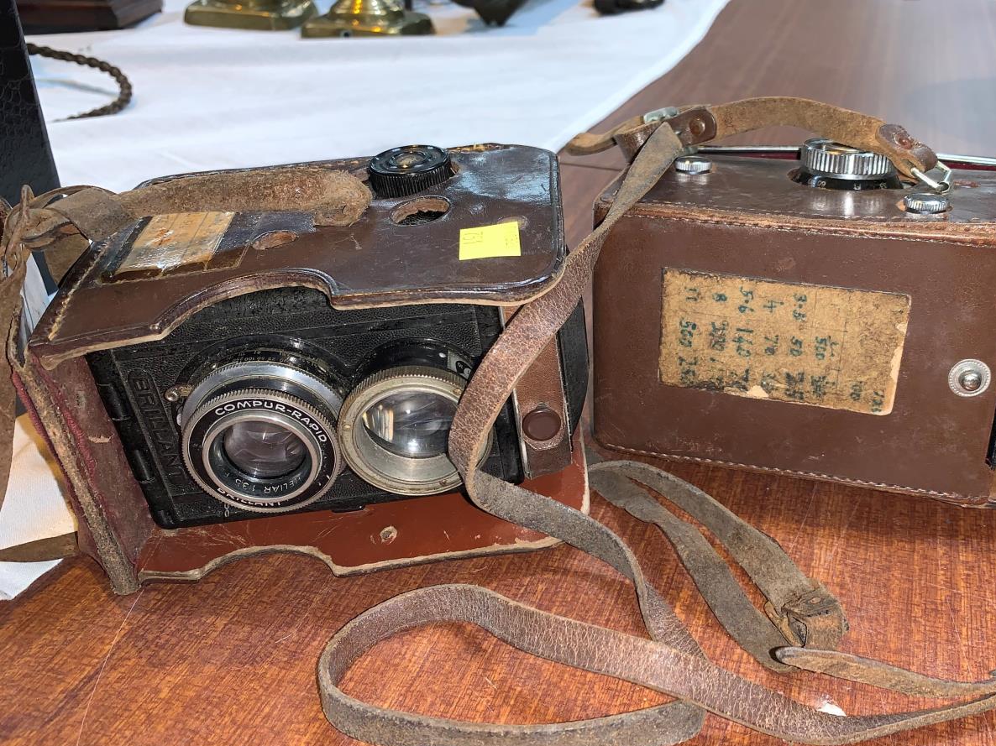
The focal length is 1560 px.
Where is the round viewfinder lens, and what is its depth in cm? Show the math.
Pixel: (411, 421)
Edges: (363, 423), (450, 421)
Size in pixels = sqrt((450 - 363)**2 + (423 - 421)**2) = 87 px
Actual size ~ 2.6 cm
Depth = focal length * actual size / size in pixels = 1560 * 2.6 / 87 = 46.6 cm
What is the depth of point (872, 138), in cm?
46.5
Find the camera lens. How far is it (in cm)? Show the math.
Pixel: (262, 435)
Edges: (183, 410), (340, 463)
Size in pixels = sqrt((340 - 183)**2 + (463 - 410)**2) = 166 px
Actual size ~ 4.7 cm
Depth = focal length * actual size / size in pixels = 1560 * 4.7 / 166 = 44.2 cm
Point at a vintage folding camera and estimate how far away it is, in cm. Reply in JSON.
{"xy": [911, 321], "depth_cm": 44.8}
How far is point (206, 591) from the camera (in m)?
0.46
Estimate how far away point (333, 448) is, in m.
0.45
